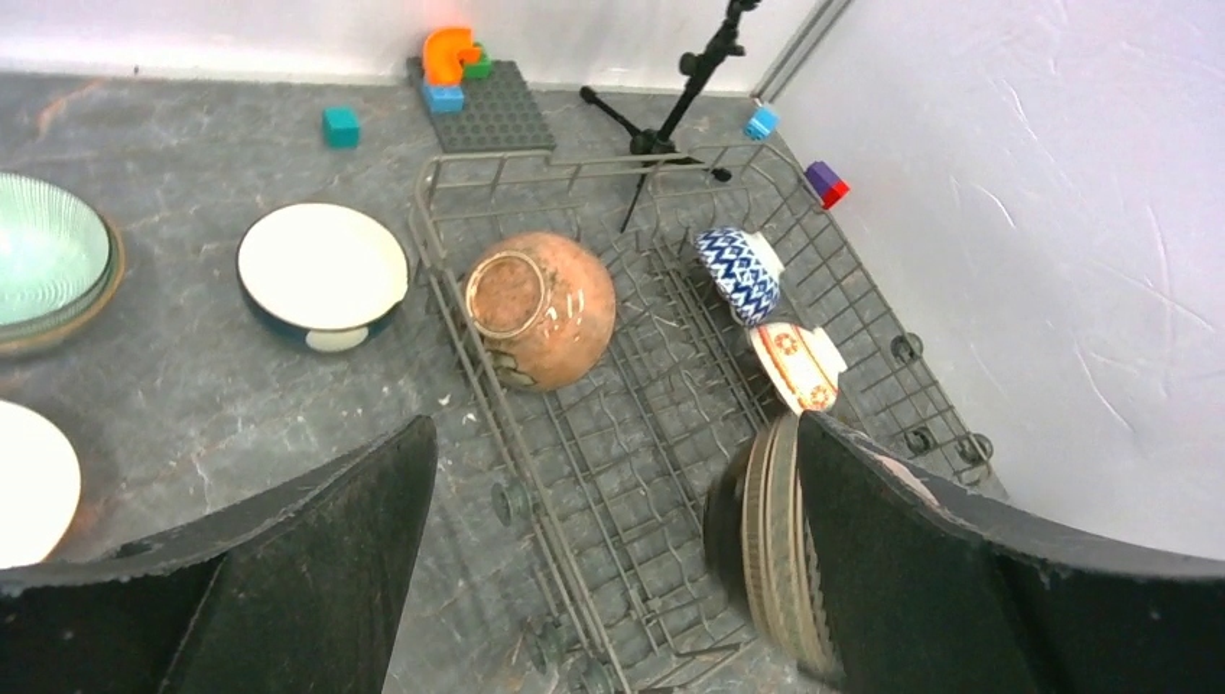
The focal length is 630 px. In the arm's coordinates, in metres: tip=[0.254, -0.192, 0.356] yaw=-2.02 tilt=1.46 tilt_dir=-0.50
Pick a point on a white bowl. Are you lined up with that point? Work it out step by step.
White bowl: pixel (39, 469)
Where the gripper would land, going straight down: (406, 634)
Error right in the image ≈ -0.209 m
Error up in the image ≈ 0.063 m
Image right, in the arm's axes = (cos(yaw), sin(yaw)) = (cos(-2.02), sin(-2.02)) = (-0.434, -0.901)
Image up, in the arm's axes = (-sin(yaw), cos(yaw)) = (0.901, -0.434)
Move = error right * image right + error up * image up = -0.209 * (-0.434, -0.901) + 0.063 * (0.901, -0.434) = (0.147, 0.161) m
Target = tip + move = (0.254, -0.192) + (0.147, 0.161) = (0.401, -0.031) m
Length of the move = sqrt(0.147^2 + 0.161^2) = 0.218 m
Lined up (within 0.02 m)? 0.218 >= 0.02, so no
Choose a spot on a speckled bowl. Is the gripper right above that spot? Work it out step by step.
Speckled bowl: pixel (325, 273)
Where the gripper would land, going straight down: (406, 634)
Error right in the image ≈ -0.104 m
Error up in the image ≈ 0.222 m
Image right, in the arm's axes = (cos(yaw), sin(yaw)) = (cos(-2.02), sin(-2.02)) = (-0.434, -0.901)
Image up, in the arm's axes = (-sin(yaw), cos(yaw)) = (0.901, -0.434)
Move = error right * image right + error up * image up = -0.104 * (-0.434, -0.901) + 0.222 * (0.901, -0.434) = (0.245, -0.003) m
Target = tip + move = (0.254, -0.192) + (0.245, -0.003) = (0.499, -0.195) m
Length of the move = sqrt(0.245^2 + (-0.003)^2) = 0.245 m
Lined up (within 0.02 m)? 0.245 >= 0.02, so no
